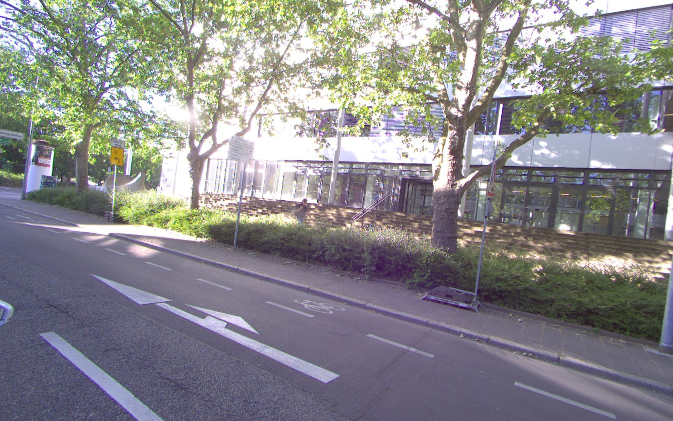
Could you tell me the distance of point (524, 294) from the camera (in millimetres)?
7195

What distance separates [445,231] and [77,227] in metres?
13.4

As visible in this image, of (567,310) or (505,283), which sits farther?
(505,283)

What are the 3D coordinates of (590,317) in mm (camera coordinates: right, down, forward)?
(4814, 1785, 6602)

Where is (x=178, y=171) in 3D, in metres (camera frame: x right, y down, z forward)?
(-13.36, -3.89, 28.97)

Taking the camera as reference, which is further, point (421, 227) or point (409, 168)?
point (409, 168)

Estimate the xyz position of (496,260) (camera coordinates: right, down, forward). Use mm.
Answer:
(3797, 922, 8260)

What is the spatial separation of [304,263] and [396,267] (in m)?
2.83

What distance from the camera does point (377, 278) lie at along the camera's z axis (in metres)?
8.85

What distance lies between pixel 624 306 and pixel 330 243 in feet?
21.8

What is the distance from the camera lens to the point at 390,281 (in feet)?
28.1

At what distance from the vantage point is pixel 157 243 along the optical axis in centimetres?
1112

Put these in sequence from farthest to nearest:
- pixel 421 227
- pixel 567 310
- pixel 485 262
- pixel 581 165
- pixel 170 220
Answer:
pixel 581 165 → pixel 421 227 → pixel 170 220 → pixel 485 262 → pixel 567 310

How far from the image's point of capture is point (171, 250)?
10.2 m

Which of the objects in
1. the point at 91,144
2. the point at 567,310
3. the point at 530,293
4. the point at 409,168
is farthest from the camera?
the point at 409,168

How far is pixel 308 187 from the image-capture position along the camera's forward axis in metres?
30.3

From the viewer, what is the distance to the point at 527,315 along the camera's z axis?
6996mm

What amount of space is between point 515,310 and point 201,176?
40.0 ft

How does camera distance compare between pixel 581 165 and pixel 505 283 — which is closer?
pixel 505 283

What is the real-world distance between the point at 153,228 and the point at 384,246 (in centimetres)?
1009

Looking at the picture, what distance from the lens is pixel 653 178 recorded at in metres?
16.1

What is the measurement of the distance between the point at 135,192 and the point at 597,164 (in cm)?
2340

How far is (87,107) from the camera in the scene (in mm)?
16049
